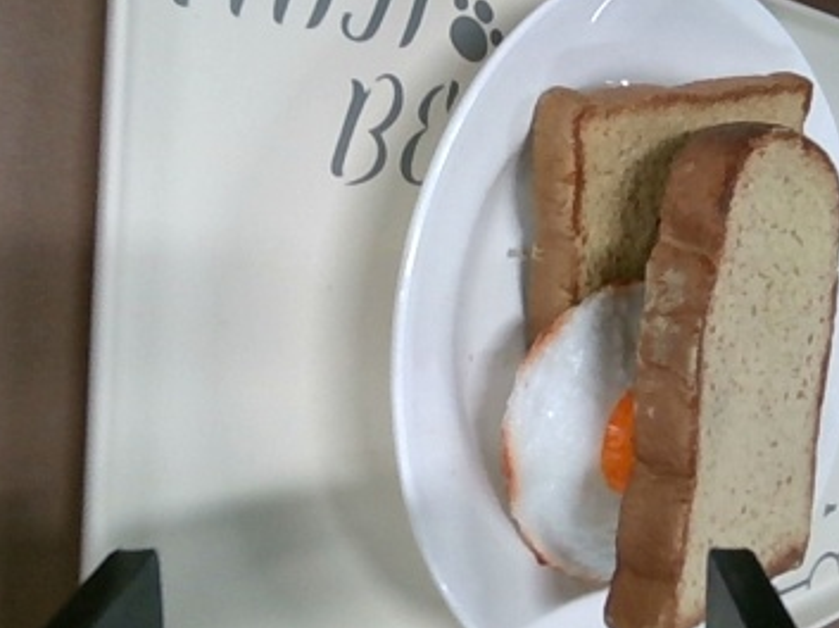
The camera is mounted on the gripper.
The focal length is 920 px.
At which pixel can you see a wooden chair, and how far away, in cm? I can't find the wooden chair in this picture.
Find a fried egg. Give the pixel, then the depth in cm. (564, 436), 25.9 centimetres
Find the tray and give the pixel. (217, 258)
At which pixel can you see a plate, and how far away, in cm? (467, 329), 26.6 centimetres
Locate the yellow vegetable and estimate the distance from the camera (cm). I don't see a yellow vegetable.
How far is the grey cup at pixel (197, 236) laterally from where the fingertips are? No grey cup in view, so I can't say.
